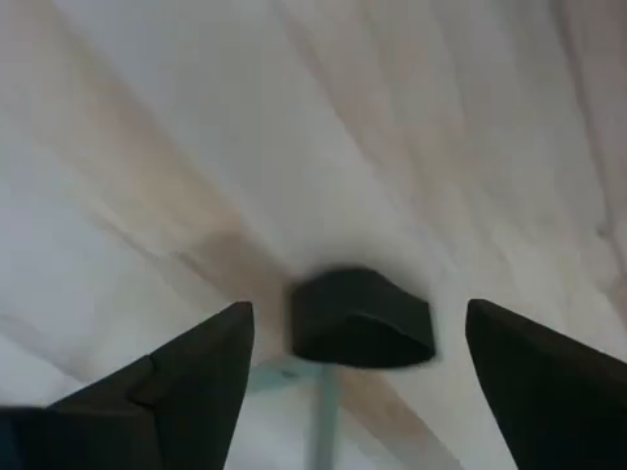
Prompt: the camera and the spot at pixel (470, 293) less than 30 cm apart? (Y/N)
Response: Y.

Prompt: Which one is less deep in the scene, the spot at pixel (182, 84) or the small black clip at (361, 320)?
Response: The spot at pixel (182, 84).

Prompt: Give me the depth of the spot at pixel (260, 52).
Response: 10.6 cm.

